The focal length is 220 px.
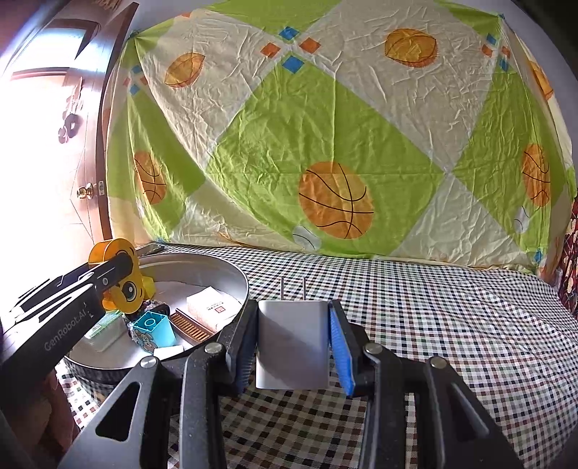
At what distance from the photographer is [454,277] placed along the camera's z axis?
0.36 m

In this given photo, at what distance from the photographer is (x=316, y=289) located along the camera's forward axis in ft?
1.20

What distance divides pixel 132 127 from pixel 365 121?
0.65 m

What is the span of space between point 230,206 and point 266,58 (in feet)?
1.22

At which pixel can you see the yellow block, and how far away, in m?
(125, 289), 0.140 m

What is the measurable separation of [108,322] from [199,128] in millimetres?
456

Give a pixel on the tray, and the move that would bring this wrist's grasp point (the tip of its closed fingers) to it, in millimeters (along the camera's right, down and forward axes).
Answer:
[235,278], offset (-77, 4, 165)

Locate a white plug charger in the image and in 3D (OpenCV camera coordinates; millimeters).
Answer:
(293, 343), at (1, 46, 102)

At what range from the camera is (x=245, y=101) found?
40.3cm

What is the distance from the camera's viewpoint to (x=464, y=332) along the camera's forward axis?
0.719 ft

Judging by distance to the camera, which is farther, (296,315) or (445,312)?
(445,312)

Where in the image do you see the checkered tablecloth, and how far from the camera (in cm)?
(452, 325), 23.8 cm

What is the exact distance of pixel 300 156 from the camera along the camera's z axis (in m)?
0.42

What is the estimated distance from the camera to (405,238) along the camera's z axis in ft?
1.40

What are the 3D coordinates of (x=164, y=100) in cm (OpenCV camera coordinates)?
(-34.7, -40.3, 43.1)

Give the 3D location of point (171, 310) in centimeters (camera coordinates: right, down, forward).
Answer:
(-17.8, 9.1, 28.6)

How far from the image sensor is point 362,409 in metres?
0.15

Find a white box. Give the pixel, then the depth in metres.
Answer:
[213, 307], 0.253 metres

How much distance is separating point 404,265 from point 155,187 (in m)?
0.67

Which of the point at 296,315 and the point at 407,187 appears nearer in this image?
the point at 296,315

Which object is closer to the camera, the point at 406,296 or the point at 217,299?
the point at 217,299

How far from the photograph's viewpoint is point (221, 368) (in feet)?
0.22
